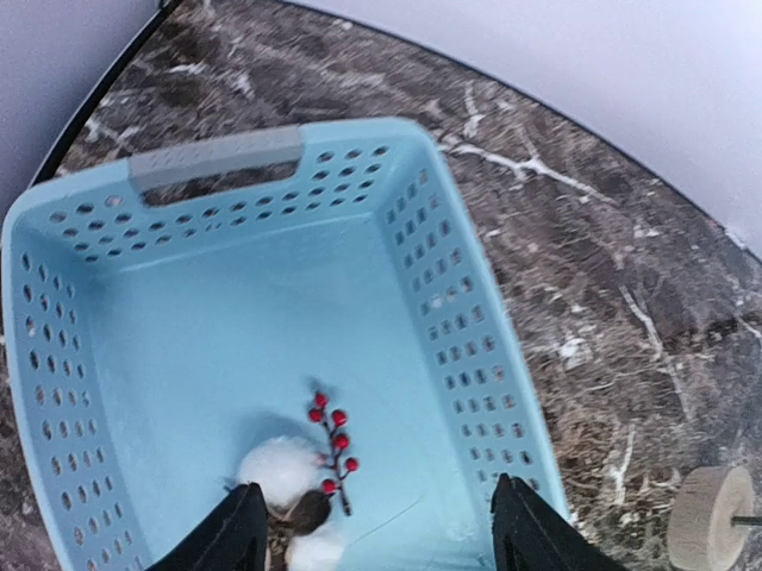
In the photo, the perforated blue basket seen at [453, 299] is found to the right of the gripper.
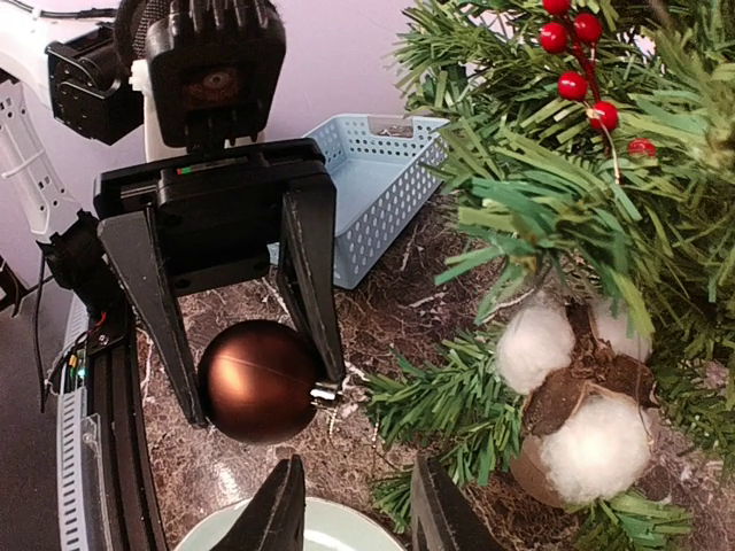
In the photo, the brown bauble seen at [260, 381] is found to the left of the gripper.
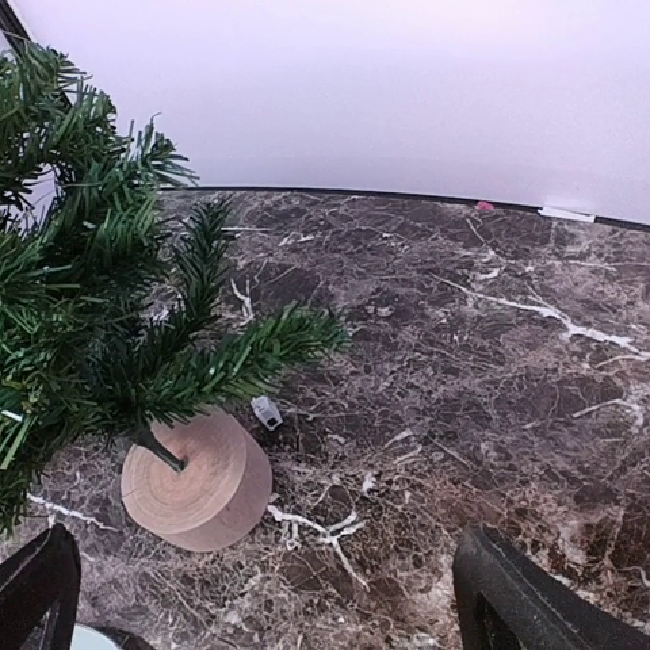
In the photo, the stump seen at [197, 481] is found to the left of the gripper.
